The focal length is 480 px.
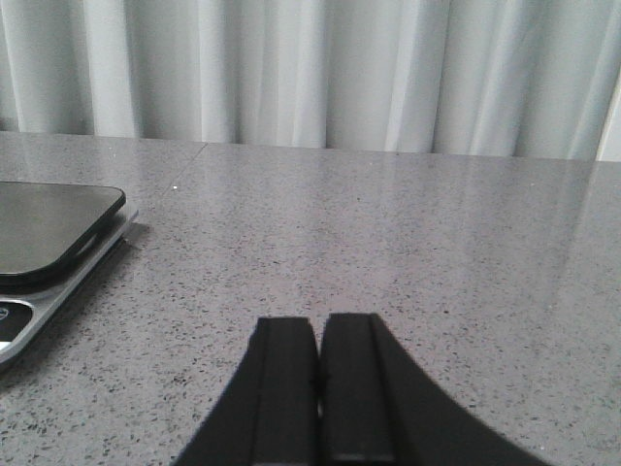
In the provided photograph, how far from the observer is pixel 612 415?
236 mm

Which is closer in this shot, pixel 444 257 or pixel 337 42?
pixel 444 257

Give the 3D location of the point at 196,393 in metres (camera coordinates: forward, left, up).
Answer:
(0.235, 0.054, -0.084)

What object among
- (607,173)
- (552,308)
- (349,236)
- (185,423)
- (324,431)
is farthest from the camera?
(607,173)

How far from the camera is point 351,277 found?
0.350 m

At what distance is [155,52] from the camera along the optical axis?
0.671 meters

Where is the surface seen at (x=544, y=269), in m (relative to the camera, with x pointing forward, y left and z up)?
(0.376, -0.185, -0.037)

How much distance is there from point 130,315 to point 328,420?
0.246m

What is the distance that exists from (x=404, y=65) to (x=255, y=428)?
26.02 inches

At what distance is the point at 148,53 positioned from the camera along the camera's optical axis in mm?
664

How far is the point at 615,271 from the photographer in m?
0.378

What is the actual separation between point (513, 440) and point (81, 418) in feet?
0.642

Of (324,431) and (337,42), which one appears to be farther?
(337,42)

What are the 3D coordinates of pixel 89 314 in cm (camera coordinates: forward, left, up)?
(29.1, 13.2, -5.6)

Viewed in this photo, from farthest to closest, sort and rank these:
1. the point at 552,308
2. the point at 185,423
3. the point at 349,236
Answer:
the point at 349,236 > the point at 552,308 > the point at 185,423

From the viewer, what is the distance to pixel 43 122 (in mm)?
689

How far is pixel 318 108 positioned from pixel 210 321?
1.507ft

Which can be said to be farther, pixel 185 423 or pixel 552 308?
pixel 552 308

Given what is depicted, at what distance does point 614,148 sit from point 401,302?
21.90 inches

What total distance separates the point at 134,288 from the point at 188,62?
45.1 centimetres

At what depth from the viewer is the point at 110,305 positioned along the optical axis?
30.1 cm

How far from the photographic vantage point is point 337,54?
68.2 centimetres

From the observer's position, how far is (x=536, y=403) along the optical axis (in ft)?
0.791
